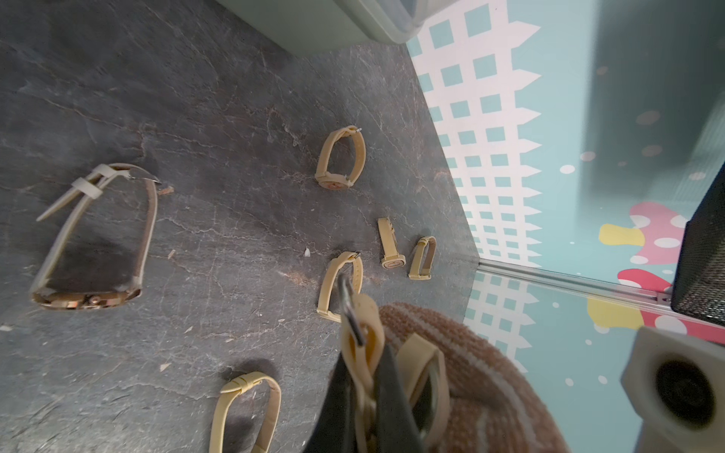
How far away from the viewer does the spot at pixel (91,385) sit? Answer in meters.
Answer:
0.147 meters
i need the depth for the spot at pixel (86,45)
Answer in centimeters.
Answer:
13.3 centimeters
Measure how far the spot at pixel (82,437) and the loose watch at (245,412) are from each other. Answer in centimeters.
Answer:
10.6 centimeters
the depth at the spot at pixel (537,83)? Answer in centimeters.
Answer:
36.9 centimeters
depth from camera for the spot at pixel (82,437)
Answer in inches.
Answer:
5.7 inches
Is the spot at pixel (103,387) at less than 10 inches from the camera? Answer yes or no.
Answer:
yes
